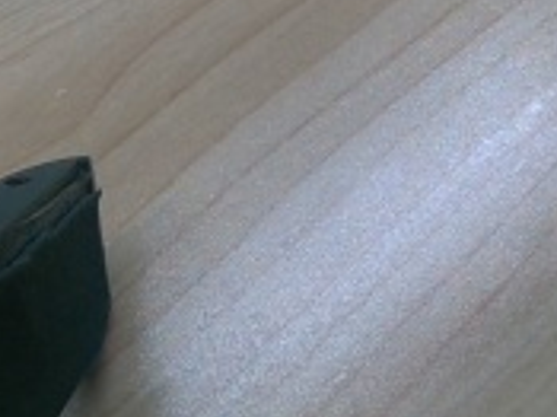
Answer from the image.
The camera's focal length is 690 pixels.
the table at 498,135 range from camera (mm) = 112
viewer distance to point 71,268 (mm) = 85
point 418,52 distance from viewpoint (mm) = 120
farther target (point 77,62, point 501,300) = point 77,62
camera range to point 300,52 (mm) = 121
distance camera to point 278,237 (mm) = 107
